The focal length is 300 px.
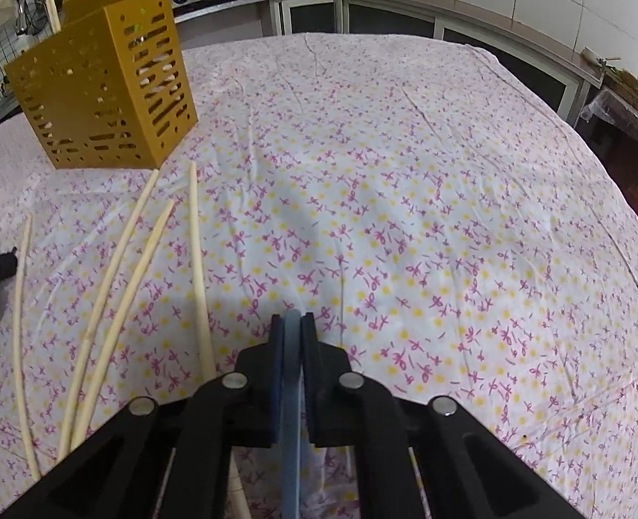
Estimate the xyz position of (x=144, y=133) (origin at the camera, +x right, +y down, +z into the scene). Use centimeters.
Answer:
(-12.0, -8.7, 17.3)

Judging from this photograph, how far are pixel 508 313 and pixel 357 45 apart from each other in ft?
1.271

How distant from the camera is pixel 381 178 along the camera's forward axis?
0.182 m

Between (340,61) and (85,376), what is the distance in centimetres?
37.9

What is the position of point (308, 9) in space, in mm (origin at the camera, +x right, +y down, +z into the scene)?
(-16, -1036, 944)

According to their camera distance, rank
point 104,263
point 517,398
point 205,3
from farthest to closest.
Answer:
point 205,3 > point 104,263 > point 517,398

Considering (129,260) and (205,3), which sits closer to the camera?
(129,260)

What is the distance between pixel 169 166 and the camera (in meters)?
0.196

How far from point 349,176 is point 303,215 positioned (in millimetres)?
43

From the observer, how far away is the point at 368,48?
33.4 centimetres

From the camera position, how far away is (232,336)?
0.420 ft

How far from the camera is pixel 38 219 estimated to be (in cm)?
16.9

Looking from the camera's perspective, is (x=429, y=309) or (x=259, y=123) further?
(x=259, y=123)

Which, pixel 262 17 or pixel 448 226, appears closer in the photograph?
pixel 448 226

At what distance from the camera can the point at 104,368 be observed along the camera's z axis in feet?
0.377

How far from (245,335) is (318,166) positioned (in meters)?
0.116

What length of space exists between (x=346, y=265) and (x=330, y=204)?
4.1cm

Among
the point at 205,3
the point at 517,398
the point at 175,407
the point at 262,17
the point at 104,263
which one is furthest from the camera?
the point at 262,17

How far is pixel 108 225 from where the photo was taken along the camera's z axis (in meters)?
0.164

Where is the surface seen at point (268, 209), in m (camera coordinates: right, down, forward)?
(-0.029, -0.029, 0.170)

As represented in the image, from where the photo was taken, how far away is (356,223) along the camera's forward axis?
0.163 meters

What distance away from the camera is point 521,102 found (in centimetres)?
26.2

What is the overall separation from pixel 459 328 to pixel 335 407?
0.082 metres
